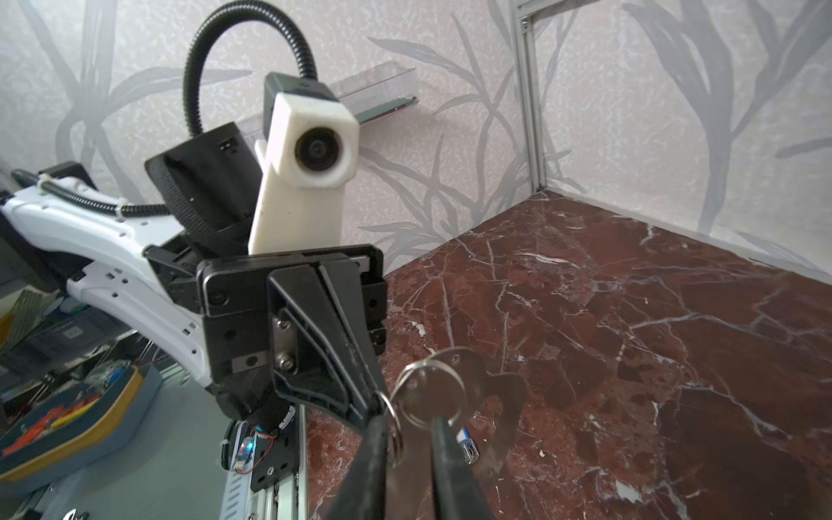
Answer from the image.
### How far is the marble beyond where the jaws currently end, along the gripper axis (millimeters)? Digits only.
228

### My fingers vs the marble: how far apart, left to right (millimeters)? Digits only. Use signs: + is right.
341

